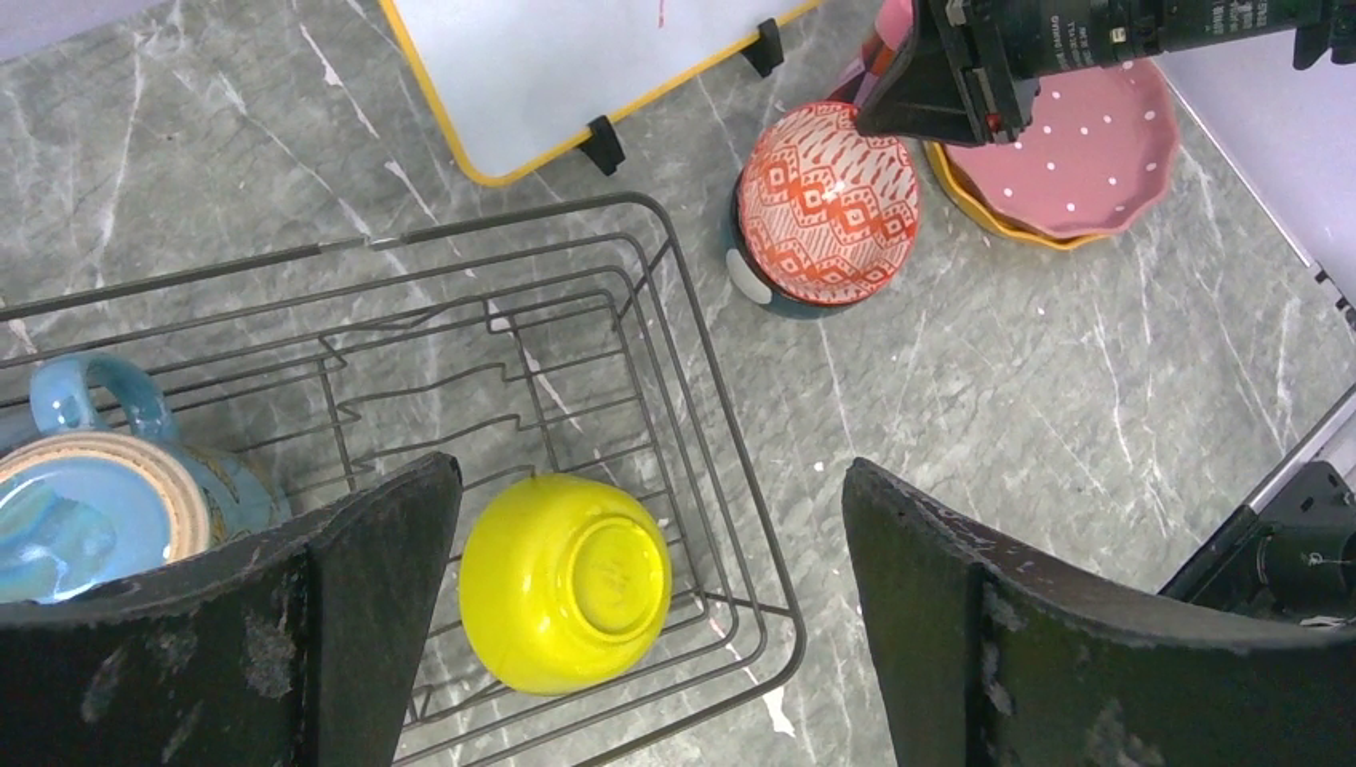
Query: Check whether the width of the yellow bowl located at 566,579 is under 5 cm. (Y/N)
Result: N
Query: Calculate the distance from the yellow bowl located at 566,579 to the blue mug located at 120,502. Give it in cm. Round it. Number only.
Result: 17
Query: How far away from the viewer does the yellow bowl located at 566,579 sit? Give it in cm. Round it. Number only.
Result: 31
